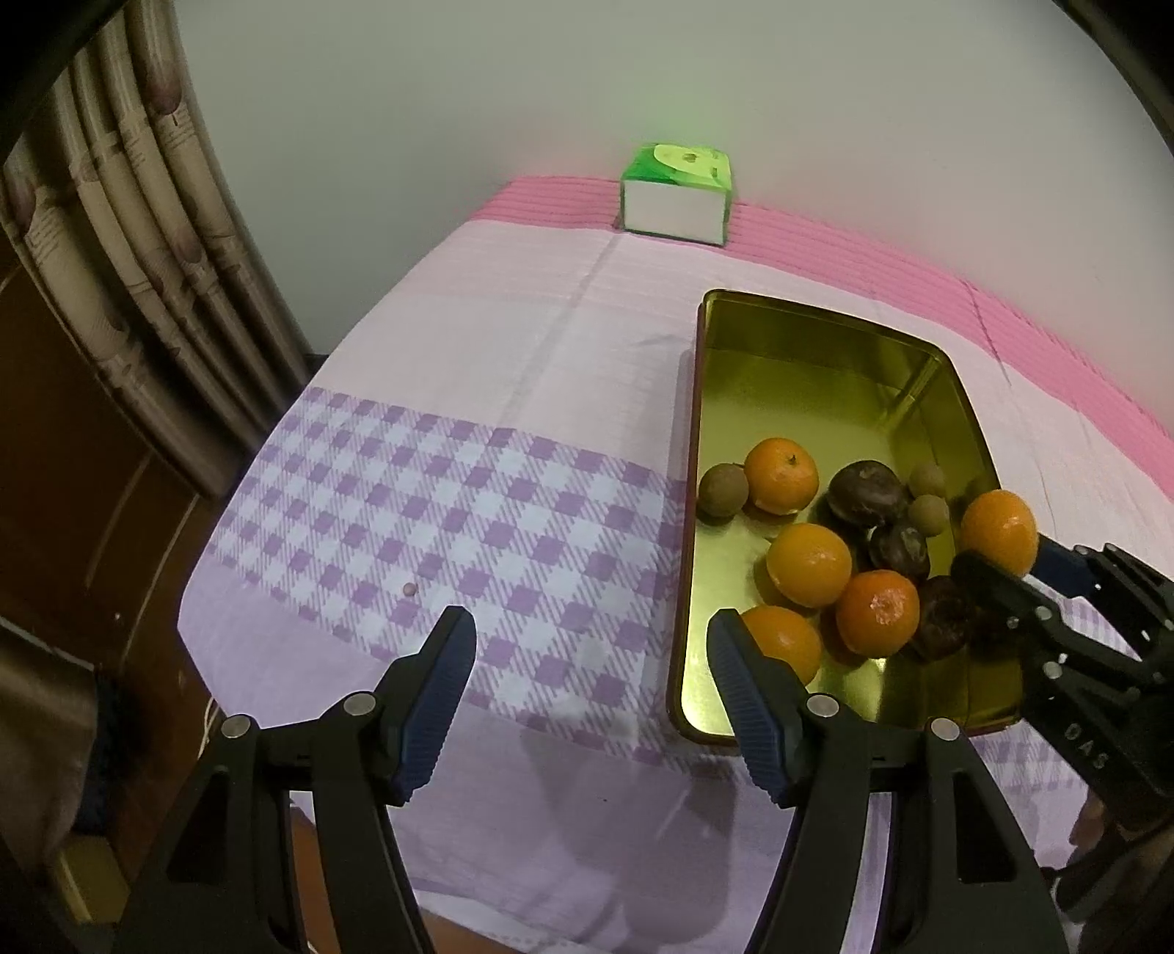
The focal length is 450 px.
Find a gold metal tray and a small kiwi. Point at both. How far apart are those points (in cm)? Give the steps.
Gold metal tray: at (853, 389), depth ≈ 25.6 cm
Small kiwi: at (723, 492), depth ≈ 20.0 cm
Difference in the image plane ≈ 13.3 cm
Depth difference = 25.6 − 20.0 = 5.6 cm
Straight-line distance = √(difference in the image plane² + depth difference²) = √(13.3² + 5.6²) = 14.4 cm
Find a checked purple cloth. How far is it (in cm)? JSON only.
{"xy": [360, 501], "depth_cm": 22.5}
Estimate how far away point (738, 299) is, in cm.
23.6
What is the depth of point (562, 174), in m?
0.443
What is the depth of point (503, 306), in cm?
30.4
